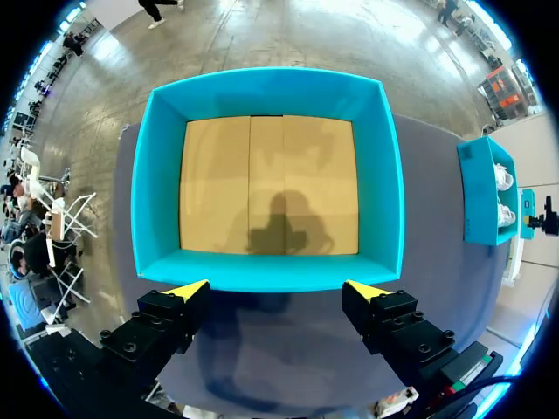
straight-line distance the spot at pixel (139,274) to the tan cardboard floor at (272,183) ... 10.8 inches
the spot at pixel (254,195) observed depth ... 13.3 inches
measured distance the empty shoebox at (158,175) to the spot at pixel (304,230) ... 11.0 inches
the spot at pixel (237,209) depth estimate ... 13.3 inches
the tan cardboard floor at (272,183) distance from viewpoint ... 13.3 inches
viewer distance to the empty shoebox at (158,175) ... 10.2 inches
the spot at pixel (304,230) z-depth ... 13.3 inches
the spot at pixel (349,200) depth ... 13.3 inches
